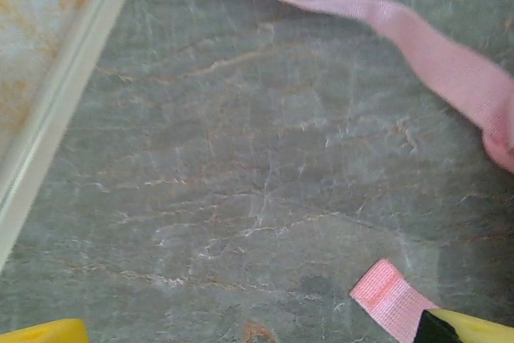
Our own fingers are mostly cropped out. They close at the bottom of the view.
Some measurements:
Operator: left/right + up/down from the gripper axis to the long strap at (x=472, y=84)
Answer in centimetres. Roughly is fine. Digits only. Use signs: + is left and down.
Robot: -12, -5
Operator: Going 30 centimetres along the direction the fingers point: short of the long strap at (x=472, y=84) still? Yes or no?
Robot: no
